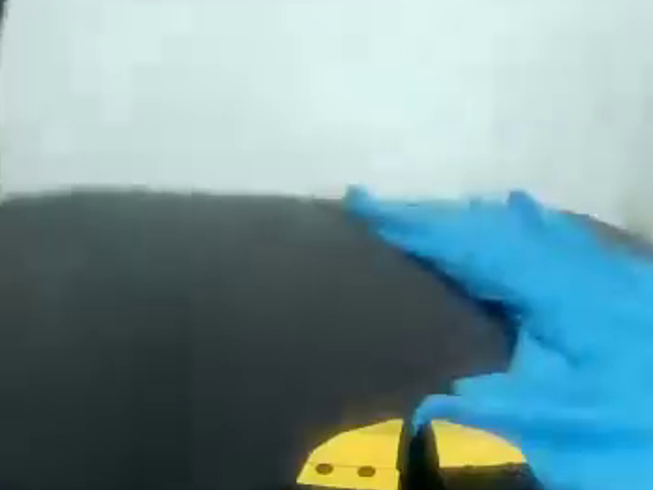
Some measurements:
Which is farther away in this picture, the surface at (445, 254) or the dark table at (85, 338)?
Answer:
The surface at (445, 254) is farther.
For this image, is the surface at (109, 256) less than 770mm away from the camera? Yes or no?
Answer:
yes
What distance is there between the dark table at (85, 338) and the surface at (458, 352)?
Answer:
Around 242mm.
